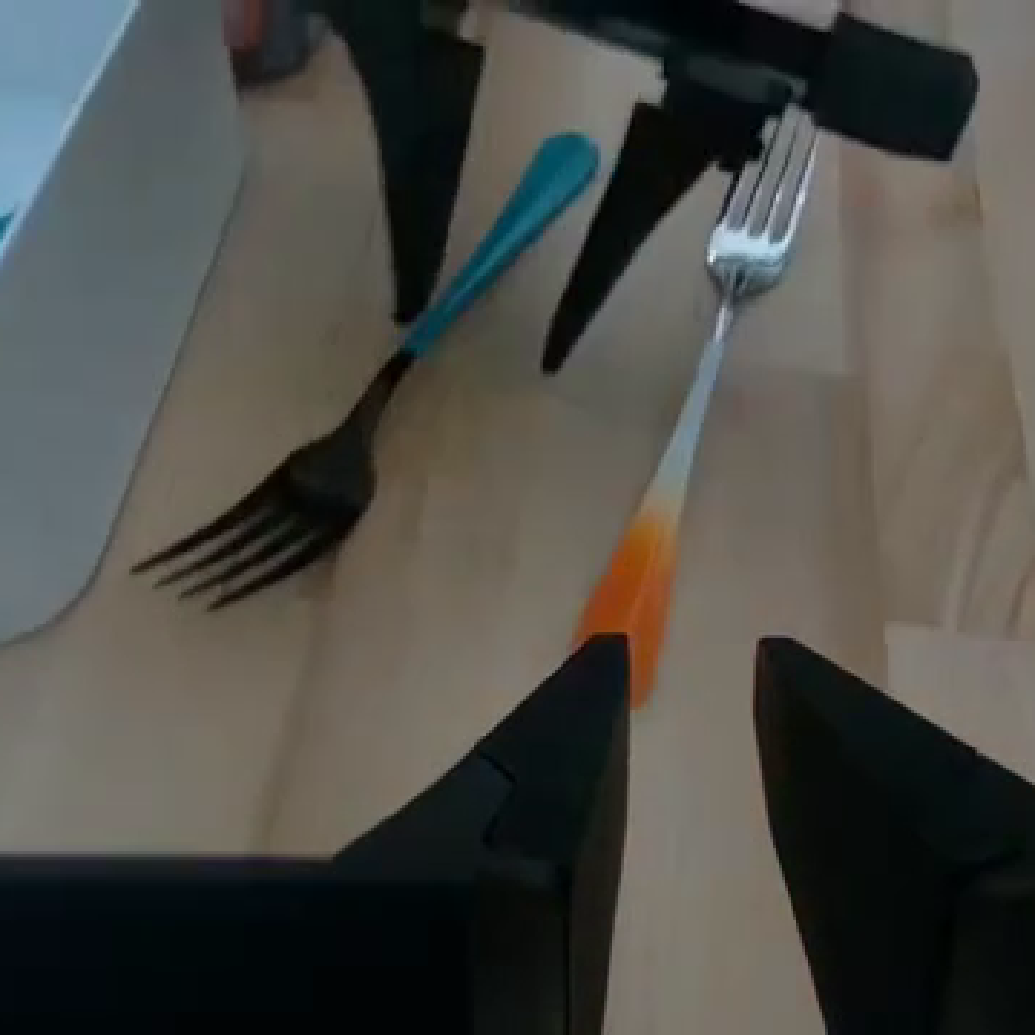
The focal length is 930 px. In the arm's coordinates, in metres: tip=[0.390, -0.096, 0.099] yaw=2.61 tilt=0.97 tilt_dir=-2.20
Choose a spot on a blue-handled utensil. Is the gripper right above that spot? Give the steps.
Blue-handled utensil: at (297, 516)
Going straight down, the gripper lands at: (605, 902)
Error right in the image ≈ -0.078 m
Error up in the image ≈ 0.087 m
Image right, in the arm's axes = (cos(yaw), sin(yaw)) = (cos(2.61), sin(2.61)) = (-0.862, 0.507)
Image up, in the arm's axes = (-sin(yaw), cos(yaw)) = (-0.507, -0.862)
Move = error right × image right + error up × image up = -0.078 × (-0.862, 0.507) + 0.087 × (-0.507, -0.862) = (0.023, -0.115) m
Target = tip + move = (0.390, -0.096) + (0.023, -0.115) = (0.413, -0.211) m
Length of the move = √(0.023² + (-0.115)²) = 0.117 m
Lined up (within 0.02 m)? 0.117 ≥ 0.02, so no
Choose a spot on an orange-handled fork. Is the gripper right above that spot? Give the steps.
Orange-handled fork: at (763, 214)
Going straight down, the gripper lands at: (605, 902)
Error right in the image ≈ 0.048 m
Error up in the image ≈ 0.210 m
Image right, in the arm's axes = (cos(yaw), sin(yaw)) = (cos(2.61), sin(2.61)) = (-0.862, 0.507)
Image up, in the arm's axes = (-sin(yaw), cos(yaw)) = (-0.507, -0.862)
Move = error right × image right + error up × image up = 0.048 × (-0.862, 0.507) + 0.210 × (-0.507, -0.862) = (-0.148, -0.157) m
Target = tip + move = (0.390, -0.096) + (-0.148, -0.157) = (0.242, -0.253) m
Length of the move = √((-0.148)² + (-0.157)²) = 0.216 m
Lined up (within 0.02 m)? 0.216 ≥ 0.02, so no
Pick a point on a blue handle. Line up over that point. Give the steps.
Blue handle: at (564, 168)
Going straight down, the gripper lands at: (605, 902)
Error right in the image ≈ -0.018 m
Error up in the image ≈ 0.222 m
Image right, in the arm's axes = (cos(yaw), sin(yaw)) = (cos(2.61), sin(2.61)) = (-0.862, 0.507)
Image up, in the arm's axes = (-sin(yaw), cos(yaw)) = (-0.507, -0.862)
Move = error right × image right + error up × image up = -0.018 × (-0.862, 0.507) + 0.222 × (-0.507, -0.862) = (-0.097, -0.200) m
Target = tip + move = (0.390, -0.096) + (-0.097, -0.200) = (0.293, -0.296) m
Length of the move = √((-0.097)² + (-0.200)²) = 0.222 m
Already lined up (within 0.02 m)? 0.222 ≥ 0.02, so no
